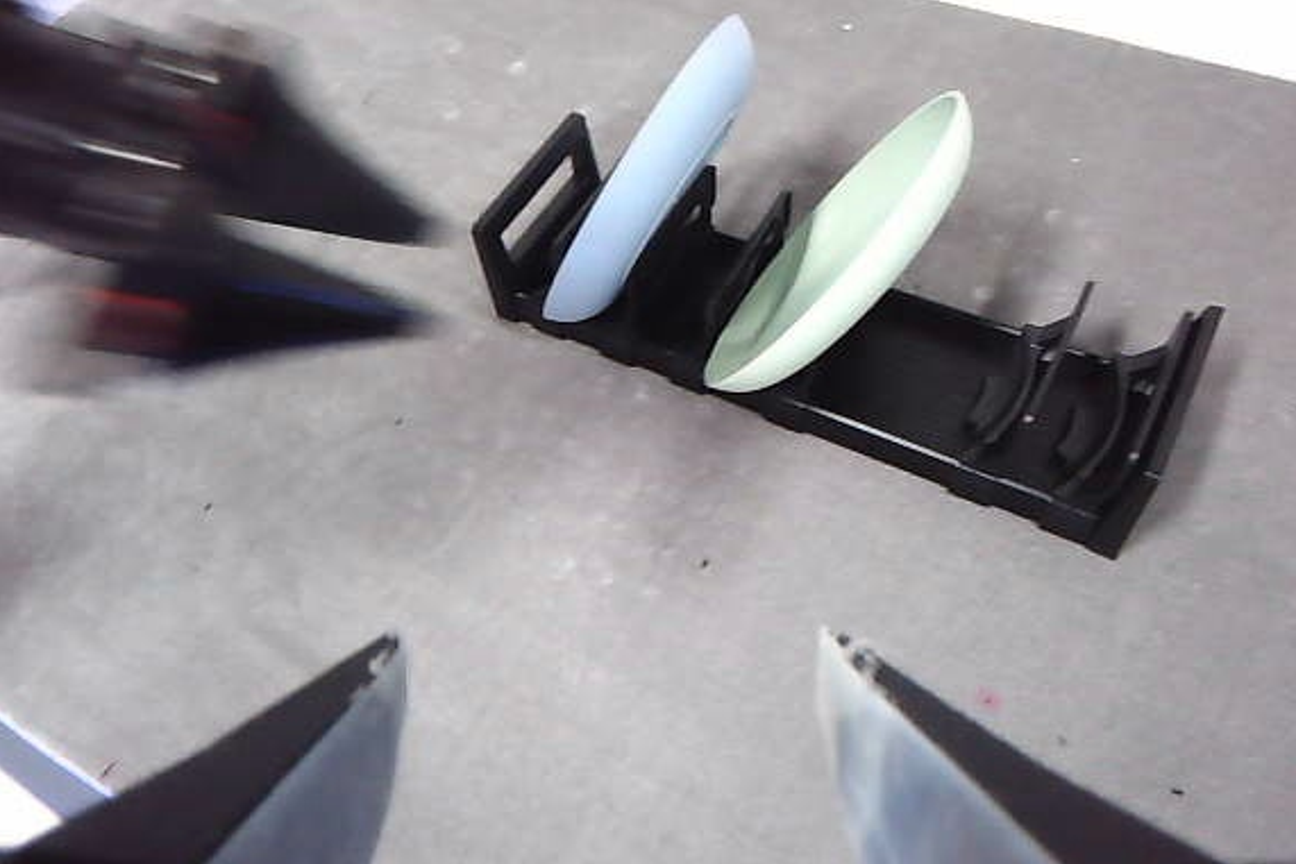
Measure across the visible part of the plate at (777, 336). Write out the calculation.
Actual size ≈ 17.1 cm
Opposite edges: (722, 389), (971, 118)
Size in the image = √((971 - 722)² + (389 - 118)²) = 368 px
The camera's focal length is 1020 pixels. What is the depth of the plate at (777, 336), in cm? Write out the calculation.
Distance = focal length × actual size / size in the image = 1020 × 17.1 / 368 = 47.4 cm
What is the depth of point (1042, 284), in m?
0.641
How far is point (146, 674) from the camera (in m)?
0.558
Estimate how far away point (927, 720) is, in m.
0.107
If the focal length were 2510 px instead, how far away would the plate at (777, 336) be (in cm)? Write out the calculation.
Distance = focal length × actual size / size in the image = 2510 × 17.1 / 368 = 116.6 cm
